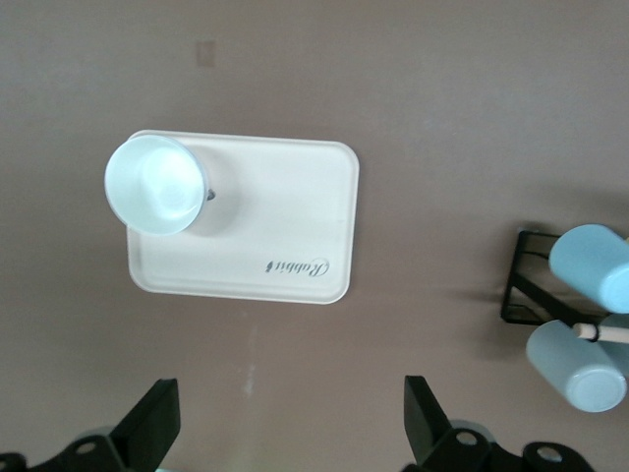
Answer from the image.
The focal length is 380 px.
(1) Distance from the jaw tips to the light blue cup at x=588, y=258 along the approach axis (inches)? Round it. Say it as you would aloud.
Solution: nine inches
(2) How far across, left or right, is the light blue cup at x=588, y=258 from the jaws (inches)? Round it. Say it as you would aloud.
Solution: right: eleven inches
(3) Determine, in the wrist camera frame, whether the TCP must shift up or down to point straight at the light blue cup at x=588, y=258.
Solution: up
